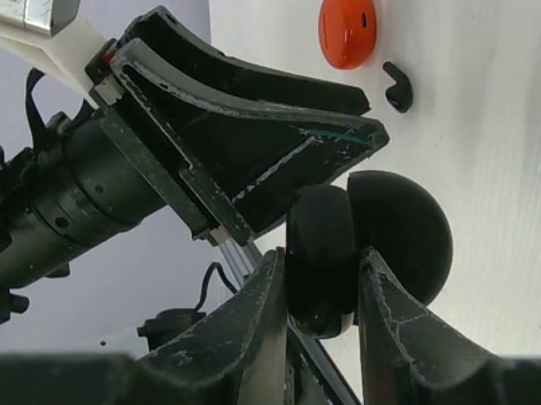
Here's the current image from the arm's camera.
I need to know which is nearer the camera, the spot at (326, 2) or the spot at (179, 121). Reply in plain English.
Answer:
Going with the spot at (179, 121).
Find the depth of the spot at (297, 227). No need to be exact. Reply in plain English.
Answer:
5 inches from the camera.
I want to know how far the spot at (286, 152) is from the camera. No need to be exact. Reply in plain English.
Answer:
It's roughly 9 inches from the lens.
